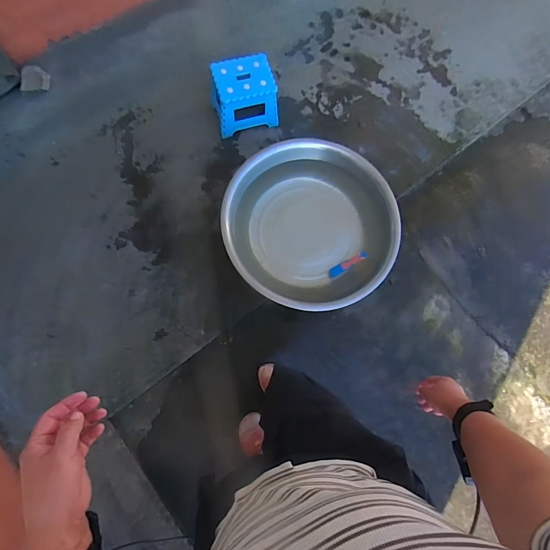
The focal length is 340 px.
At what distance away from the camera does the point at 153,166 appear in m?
1.418

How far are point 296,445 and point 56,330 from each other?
101.0 centimetres

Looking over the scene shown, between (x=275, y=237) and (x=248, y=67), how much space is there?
2.137ft

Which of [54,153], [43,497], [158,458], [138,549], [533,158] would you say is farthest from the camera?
[533,158]

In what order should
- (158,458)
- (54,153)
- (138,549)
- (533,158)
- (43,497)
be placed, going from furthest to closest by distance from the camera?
(533,158) → (54,153) → (158,458) → (138,549) → (43,497)

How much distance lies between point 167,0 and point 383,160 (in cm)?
120.0

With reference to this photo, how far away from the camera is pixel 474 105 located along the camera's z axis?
1.577 metres

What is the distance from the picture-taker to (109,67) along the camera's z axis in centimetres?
148.2

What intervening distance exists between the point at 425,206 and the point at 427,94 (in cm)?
53.6

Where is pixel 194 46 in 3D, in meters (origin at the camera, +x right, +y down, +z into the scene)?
(-0.345, -0.982, 1.491)

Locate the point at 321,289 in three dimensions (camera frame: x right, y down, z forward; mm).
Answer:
(186, 60, 1360)

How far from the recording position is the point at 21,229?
52.58 inches

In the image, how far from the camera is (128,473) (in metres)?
1.104

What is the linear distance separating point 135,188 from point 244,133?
0.513 meters

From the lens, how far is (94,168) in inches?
55.43

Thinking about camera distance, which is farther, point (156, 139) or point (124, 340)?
point (156, 139)

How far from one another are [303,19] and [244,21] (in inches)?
10.70

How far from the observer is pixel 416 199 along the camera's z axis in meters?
1.476

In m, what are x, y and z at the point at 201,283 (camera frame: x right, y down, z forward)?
(-0.290, 0.036, 1.323)

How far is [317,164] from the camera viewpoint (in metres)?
1.294

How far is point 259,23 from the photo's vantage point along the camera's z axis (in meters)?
1.563

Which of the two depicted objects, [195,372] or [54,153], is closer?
[195,372]

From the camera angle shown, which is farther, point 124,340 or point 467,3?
point 467,3
